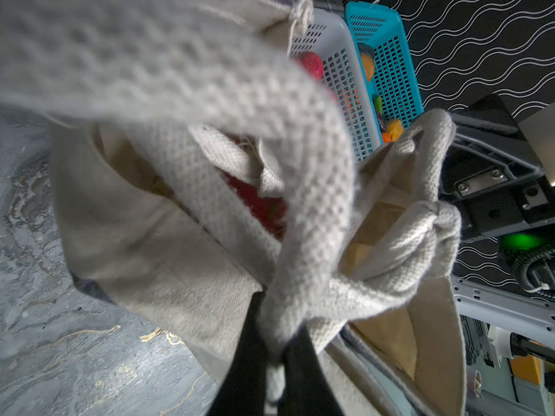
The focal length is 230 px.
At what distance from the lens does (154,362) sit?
300mm

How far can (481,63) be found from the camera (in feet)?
1.584

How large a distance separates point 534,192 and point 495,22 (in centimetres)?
52.7

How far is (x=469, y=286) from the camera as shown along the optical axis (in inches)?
15.87

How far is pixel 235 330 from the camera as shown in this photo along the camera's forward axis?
125mm

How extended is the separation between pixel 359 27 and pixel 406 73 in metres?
0.166

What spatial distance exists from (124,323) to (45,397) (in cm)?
7.9

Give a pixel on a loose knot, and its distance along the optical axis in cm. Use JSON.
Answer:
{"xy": [436, 216], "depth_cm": 10.0}

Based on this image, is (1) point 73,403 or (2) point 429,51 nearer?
(1) point 73,403

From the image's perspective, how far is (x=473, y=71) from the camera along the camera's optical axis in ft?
1.626

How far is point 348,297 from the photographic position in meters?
0.082

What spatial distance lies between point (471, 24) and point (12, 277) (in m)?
0.830

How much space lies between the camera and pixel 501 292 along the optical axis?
383 mm

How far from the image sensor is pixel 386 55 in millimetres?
579

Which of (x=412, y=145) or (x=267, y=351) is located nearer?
(x=267, y=351)

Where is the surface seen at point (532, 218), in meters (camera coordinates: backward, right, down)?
(-0.153, 0.170, 0.006)

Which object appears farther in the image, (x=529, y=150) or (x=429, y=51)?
(x=429, y=51)

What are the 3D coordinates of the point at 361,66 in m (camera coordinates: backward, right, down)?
(-0.420, 0.158, -0.248)
